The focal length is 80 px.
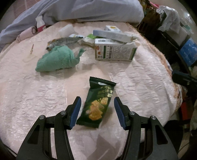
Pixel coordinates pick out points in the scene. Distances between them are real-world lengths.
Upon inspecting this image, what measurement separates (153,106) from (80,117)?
0.151m

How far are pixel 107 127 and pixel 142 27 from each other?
54.09 inches

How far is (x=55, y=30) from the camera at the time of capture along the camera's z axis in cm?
25.3

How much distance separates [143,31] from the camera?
2.954ft

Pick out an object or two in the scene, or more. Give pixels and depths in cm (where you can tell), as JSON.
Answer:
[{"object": "lilac duvet", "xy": [86, 11]}, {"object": "torn green-and-white carton", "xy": [114, 51], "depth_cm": 17.0}, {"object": "silver wrapper", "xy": [64, 41], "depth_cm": 19.0}, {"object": "small pink-and-white bottle", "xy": [40, 24]}, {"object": "crumpled green tissue", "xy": [57, 60], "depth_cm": 14.2}, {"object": "dark green snack wrapper", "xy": [98, 102], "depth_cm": 11.2}]

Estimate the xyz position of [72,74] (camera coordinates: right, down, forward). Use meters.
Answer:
(-0.057, -0.015, 0.169)

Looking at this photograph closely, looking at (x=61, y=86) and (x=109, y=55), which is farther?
(x=109, y=55)

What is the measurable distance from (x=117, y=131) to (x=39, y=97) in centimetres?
17.4

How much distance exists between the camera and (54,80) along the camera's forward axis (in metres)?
0.156

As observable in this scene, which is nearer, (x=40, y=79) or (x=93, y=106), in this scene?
(x=93, y=106)

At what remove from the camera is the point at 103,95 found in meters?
0.118

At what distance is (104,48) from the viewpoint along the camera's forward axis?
16.4 centimetres

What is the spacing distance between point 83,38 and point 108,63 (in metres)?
0.123

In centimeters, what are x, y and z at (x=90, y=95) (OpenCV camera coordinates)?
(-1.2, 2.6, 13.0)

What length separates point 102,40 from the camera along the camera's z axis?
6.20 inches

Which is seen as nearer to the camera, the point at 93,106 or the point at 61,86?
the point at 93,106

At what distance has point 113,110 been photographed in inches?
5.00

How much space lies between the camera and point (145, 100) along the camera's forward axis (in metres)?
0.133
